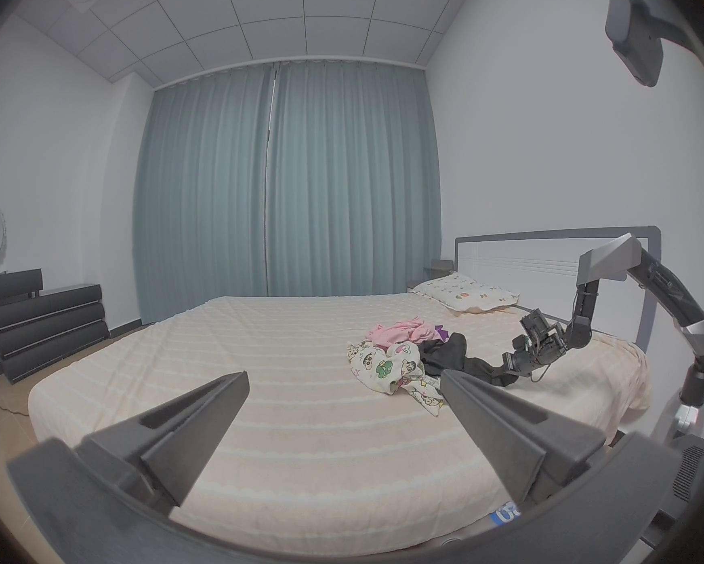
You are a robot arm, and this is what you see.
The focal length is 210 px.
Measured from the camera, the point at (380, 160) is 1826 millimeters away.
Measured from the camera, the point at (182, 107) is 1433 millimeters away.
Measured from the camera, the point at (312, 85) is 1615 millimeters away.
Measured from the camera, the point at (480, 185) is 1337 millimeters away.
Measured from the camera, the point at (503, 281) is 1162 millimeters away.
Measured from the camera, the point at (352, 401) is 459 millimeters away.
